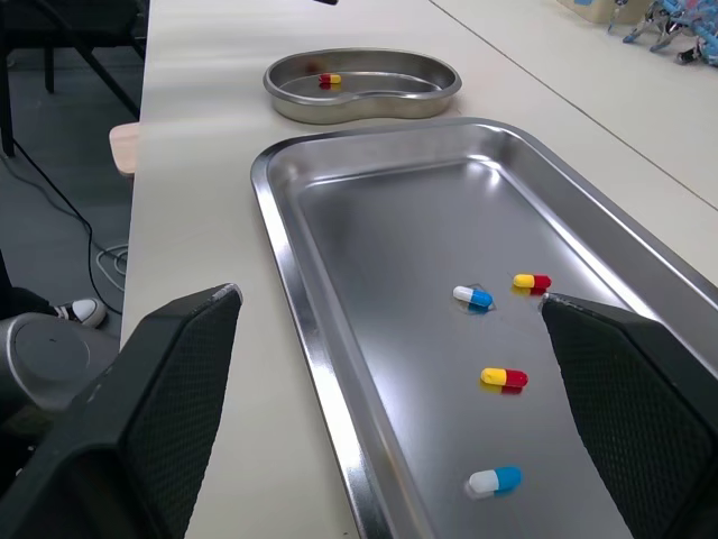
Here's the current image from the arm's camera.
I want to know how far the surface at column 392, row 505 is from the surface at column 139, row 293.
The distance is about 16.9 cm.
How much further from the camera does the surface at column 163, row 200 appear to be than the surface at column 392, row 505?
Estimated 13.3 cm.
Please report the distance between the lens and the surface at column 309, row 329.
The depth is 19.2 cm.
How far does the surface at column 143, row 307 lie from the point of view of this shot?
The camera is 23.1 cm from the surface at column 143, row 307.
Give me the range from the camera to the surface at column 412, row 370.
It's 20.7 cm away.
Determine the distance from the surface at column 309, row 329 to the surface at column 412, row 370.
Just about 5.4 cm.
